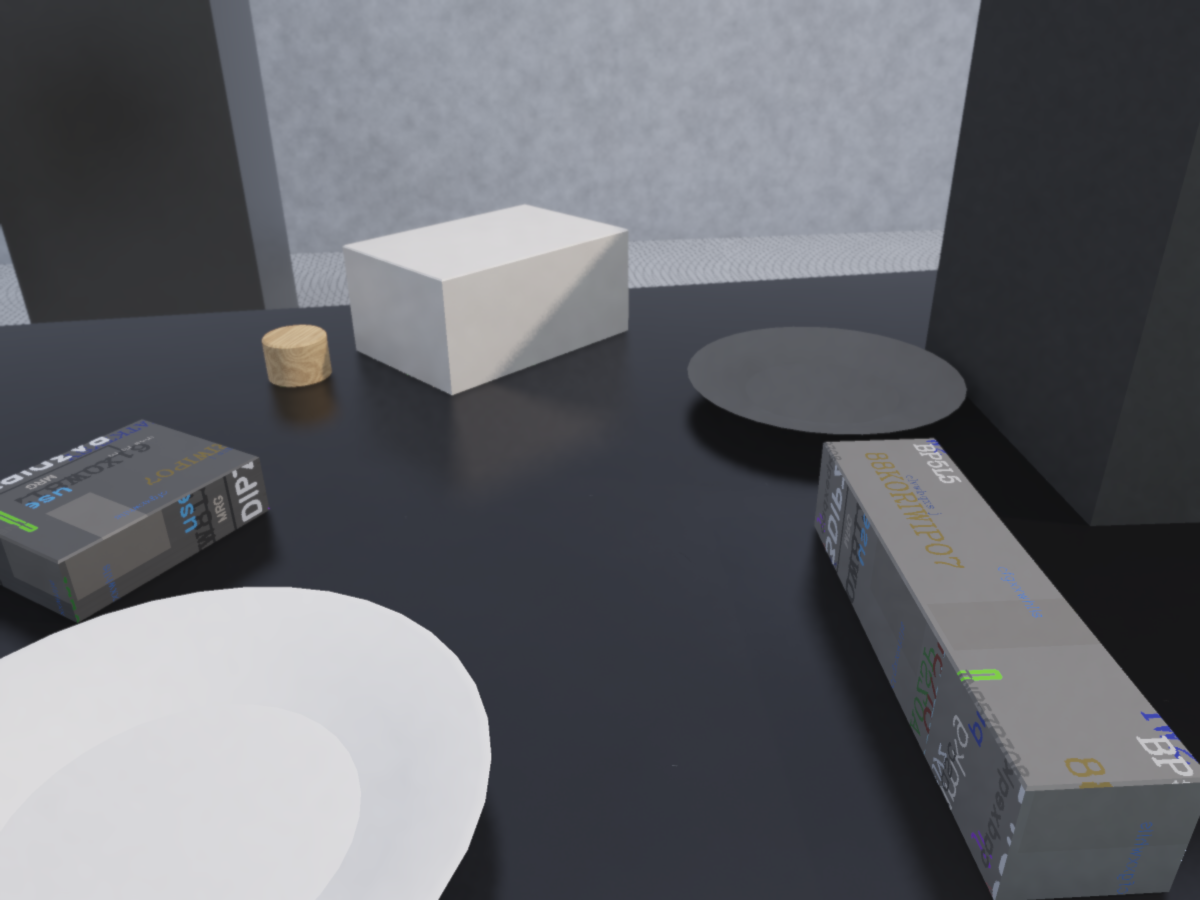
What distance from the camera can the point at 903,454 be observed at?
373 millimetres

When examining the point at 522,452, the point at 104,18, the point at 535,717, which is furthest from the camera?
the point at 104,18

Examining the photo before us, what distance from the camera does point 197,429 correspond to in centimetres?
49.2

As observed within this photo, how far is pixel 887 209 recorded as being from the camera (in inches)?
139.24

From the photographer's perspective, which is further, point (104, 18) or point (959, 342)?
point (104, 18)

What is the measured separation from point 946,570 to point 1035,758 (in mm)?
80

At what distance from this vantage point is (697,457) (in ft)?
1.507

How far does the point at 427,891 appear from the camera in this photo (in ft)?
0.727

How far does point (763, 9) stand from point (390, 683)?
3.324m

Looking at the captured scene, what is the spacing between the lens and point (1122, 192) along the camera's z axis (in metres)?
0.372

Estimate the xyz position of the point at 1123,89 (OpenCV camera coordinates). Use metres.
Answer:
(0.204, -0.140, 0.369)

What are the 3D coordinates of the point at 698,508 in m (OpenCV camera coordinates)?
(0.043, 0.026, 0.417)

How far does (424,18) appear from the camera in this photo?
3.081 metres

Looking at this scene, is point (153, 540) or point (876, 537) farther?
point (153, 540)

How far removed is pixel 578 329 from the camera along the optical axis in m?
0.581

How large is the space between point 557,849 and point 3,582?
0.825ft

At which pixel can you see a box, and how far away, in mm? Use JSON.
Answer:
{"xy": [487, 294], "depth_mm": 520}

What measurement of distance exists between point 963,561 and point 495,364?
30.6 centimetres
